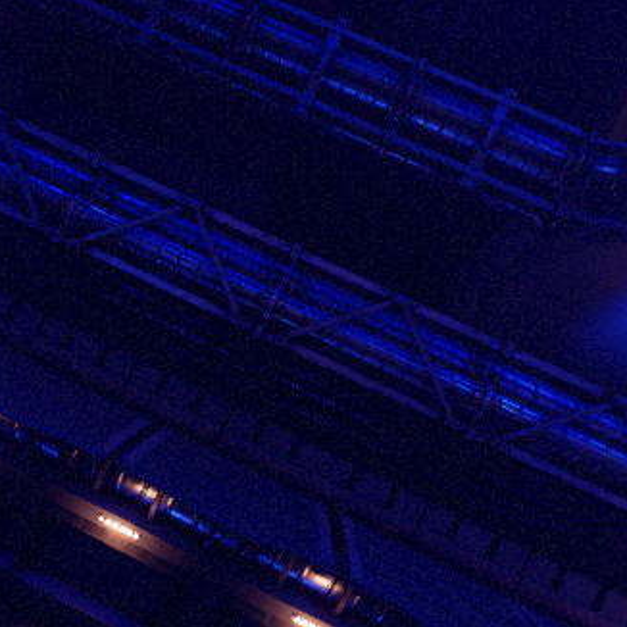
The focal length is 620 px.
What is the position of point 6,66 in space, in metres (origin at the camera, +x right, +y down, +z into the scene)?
(-12.18, -9.81, 22.92)

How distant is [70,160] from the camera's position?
51.3 ft

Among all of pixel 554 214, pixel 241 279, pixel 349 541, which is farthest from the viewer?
pixel 554 214

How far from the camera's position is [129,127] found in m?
26.0

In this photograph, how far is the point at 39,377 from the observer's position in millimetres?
12679

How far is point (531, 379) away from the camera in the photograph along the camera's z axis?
14.9 metres

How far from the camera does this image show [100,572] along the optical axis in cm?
1538

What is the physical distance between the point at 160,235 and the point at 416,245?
2568 centimetres

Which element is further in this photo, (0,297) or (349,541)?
(0,297)

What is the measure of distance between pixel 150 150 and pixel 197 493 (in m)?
19.1

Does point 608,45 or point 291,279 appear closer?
point 291,279

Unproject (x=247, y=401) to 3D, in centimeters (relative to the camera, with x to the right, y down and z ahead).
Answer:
(-211, 263, 1883)

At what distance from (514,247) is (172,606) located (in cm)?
1707

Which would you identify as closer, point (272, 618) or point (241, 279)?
point (241, 279)

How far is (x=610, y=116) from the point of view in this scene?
29.3m

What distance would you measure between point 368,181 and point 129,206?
2407 cm

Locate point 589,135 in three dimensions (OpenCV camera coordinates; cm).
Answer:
(736, -487, 1719)

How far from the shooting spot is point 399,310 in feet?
51.9

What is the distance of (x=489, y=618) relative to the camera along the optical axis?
39.1ft

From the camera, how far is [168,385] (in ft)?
48.5

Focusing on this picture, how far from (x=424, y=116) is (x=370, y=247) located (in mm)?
19854

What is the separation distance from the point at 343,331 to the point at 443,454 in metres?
4.08

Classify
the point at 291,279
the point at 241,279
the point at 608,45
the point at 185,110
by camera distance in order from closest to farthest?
1. the point at 241,279
2. the point at 291,279
3. the point at 185,110
4. the point at 608,45
